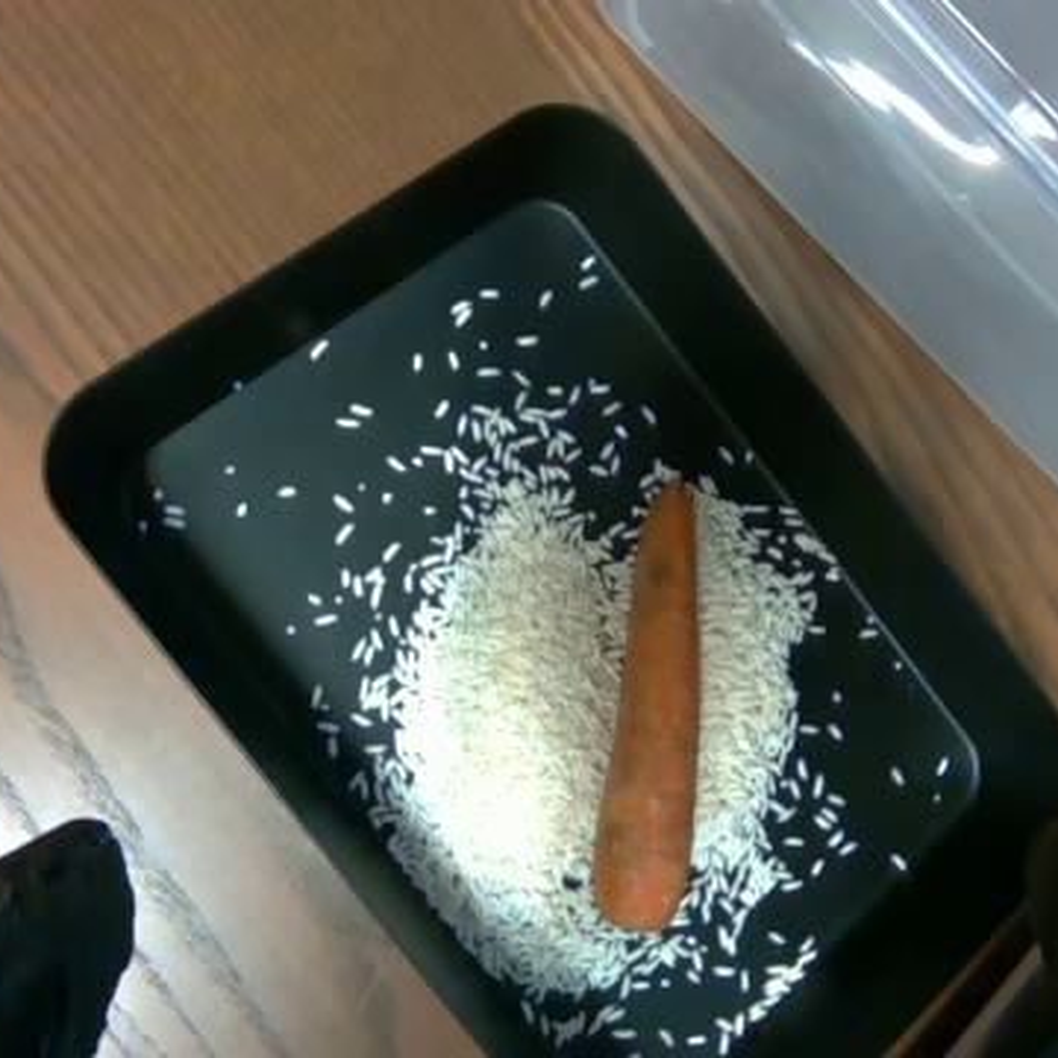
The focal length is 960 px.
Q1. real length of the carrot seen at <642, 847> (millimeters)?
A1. 130mm

